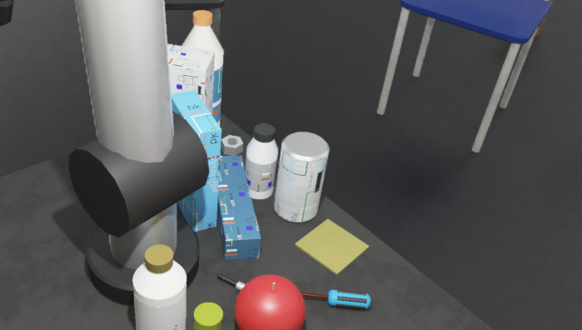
(1) What's the camera depth reading for the screwdriver at (x=345, y=298)?
(1) 1527 mm
(2) 757 mm
Solution: 2
(2) Which is nearer in depth, the tile at (x=331, y=246) or the nut at (x=231, y=145)?
(1) the nut
(2) the tile
Solution: 2
(3) Would the spot at pixel (x=492, y=12) be farther from the viewpoint than the bottle at (x=261, y=162)?
(1) Yes
(2) No
Solution: 1
(4) how far away is the spot at pixel (x=555, y=237) from the nut at (x=231, y=145)
(1) 479 mm
(2) 1313 mm
(3) 2172 mm
(4) 793 mm
Solution: 2
(5) How far away from the viewer does the spot at pixel (x=331, y=188) sit?
(1) 3043 mm
(2) 1947 mm
Solution: 2
(6) Please compute the straight-line distance between the spot at pixel (x=492, y=12) and the bottle at (x=261, y=162).
(1) 1481 mm
(2) 2290 mm
Solution: 1
